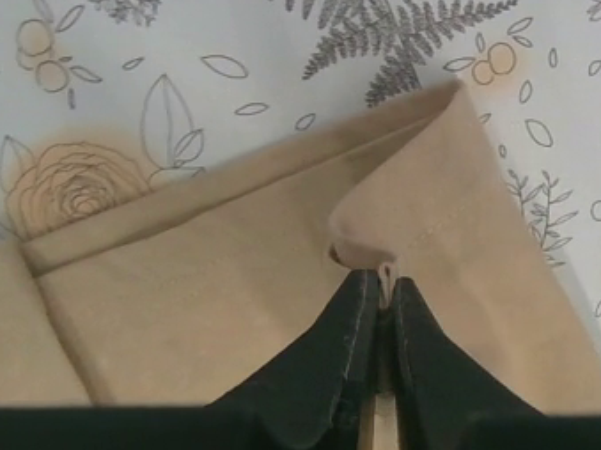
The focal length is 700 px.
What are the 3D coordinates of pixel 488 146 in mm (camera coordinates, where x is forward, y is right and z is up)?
(196, 54, 23)

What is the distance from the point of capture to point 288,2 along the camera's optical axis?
0.185m

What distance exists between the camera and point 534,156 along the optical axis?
19.7 cm

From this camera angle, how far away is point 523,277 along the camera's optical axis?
0.677 ft

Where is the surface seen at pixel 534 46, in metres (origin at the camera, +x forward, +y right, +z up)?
(0.187, 0.065, 0.050)

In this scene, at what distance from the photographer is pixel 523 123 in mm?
194

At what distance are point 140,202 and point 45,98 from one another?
37 mm

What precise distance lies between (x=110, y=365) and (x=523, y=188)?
0.136m

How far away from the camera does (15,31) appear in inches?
7.46

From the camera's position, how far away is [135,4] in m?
0.187

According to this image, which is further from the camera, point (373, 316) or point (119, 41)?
point (119, 41)

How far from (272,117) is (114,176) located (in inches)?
1.86

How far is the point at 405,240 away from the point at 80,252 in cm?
9.4

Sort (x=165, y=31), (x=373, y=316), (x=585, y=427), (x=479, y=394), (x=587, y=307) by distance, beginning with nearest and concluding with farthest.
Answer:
(x=585, y=427)
(x=479, y=394)
(x=373, y=316)
(x=165, y=31)
(x=587, y=307)

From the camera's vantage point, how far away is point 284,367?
0.095 metres

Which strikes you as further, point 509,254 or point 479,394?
point 509,254

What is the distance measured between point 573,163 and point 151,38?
12.4cm

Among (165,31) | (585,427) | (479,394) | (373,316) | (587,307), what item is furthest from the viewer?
(587,307)

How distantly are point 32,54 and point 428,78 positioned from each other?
0.347 feet

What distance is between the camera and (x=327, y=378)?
90 millimetres

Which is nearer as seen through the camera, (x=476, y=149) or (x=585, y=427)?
(x=585, y=427)

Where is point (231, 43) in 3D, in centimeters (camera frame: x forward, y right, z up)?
(18.9, -1.8, 4.9)

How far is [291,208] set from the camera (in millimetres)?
203
